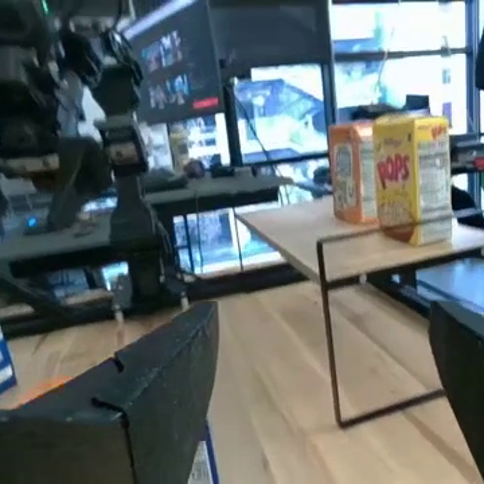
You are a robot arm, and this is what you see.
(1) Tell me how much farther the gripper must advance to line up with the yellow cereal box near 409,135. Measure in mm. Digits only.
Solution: 329
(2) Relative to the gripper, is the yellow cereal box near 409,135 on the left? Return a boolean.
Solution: False
